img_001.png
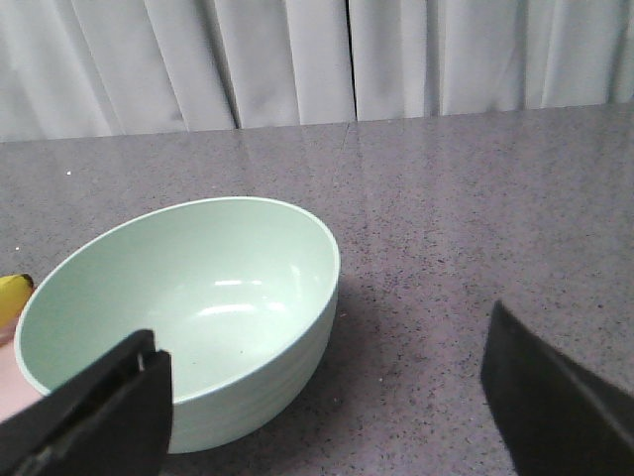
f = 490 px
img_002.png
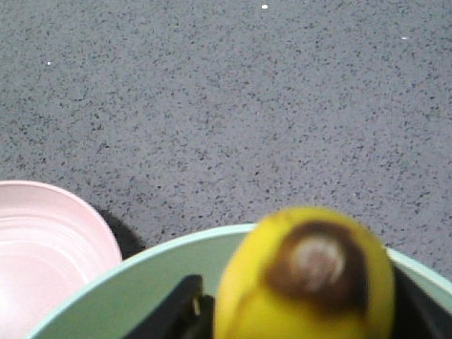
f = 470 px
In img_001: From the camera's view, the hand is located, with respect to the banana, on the right.
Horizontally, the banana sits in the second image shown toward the right.
